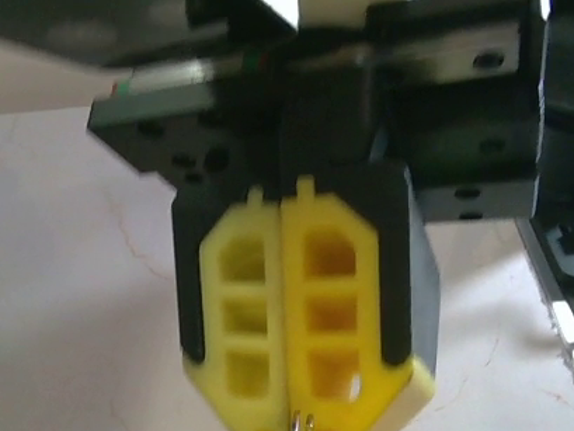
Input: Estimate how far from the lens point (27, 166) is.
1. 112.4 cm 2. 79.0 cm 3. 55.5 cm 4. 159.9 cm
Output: 3.
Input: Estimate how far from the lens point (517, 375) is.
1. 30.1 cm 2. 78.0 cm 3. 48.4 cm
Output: 1.
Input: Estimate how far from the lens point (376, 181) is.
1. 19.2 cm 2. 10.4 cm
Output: 2.
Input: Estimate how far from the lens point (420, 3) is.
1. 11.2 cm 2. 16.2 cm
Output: 1.
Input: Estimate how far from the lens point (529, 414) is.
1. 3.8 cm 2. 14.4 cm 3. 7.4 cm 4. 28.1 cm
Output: 4.
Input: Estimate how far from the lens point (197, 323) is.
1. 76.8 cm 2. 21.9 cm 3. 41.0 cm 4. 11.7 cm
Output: 4.
